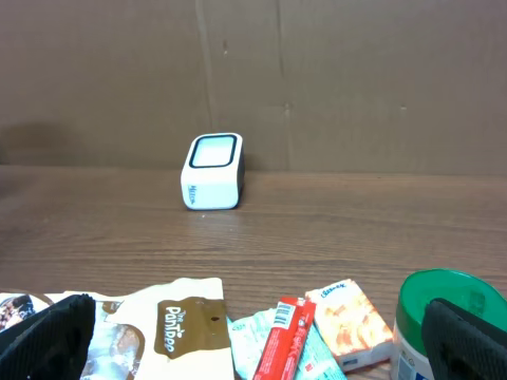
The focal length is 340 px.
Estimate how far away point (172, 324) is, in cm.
30.8
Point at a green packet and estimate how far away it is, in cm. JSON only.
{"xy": [249, 328], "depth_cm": 29.6}
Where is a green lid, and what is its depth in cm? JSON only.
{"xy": [447, 284], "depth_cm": 23.3}
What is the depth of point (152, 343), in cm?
28.5
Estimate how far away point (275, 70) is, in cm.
58.4
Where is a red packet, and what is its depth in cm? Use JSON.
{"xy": [295, 312], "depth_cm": 29.4}
